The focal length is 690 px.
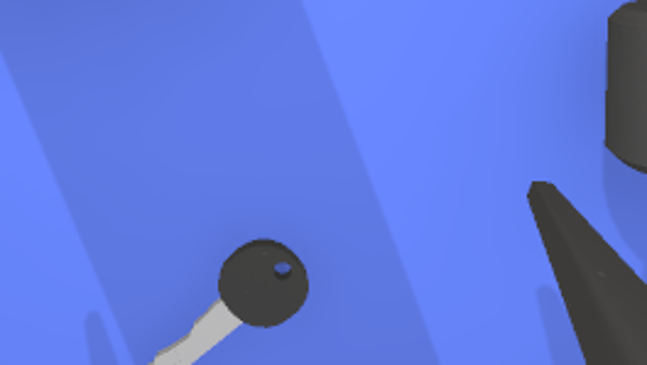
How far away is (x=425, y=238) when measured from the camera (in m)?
0.151

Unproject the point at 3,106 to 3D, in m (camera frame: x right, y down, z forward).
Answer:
(-0.066, -0.015, 0.135)

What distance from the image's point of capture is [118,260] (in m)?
0.149

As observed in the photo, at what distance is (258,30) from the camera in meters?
0.133

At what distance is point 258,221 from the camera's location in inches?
5.81

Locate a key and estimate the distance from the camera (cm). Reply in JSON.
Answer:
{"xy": [238, 304], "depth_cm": 15.1}

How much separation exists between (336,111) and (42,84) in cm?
6.0

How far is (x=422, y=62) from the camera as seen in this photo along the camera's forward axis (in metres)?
0.138

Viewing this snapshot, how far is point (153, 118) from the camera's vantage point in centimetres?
13.8

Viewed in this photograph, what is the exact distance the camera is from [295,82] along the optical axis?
13.7 centimetres

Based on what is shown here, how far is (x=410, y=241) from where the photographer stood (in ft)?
0.497

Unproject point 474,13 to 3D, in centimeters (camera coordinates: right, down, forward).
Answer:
(2.9, -3.3, 13.5)
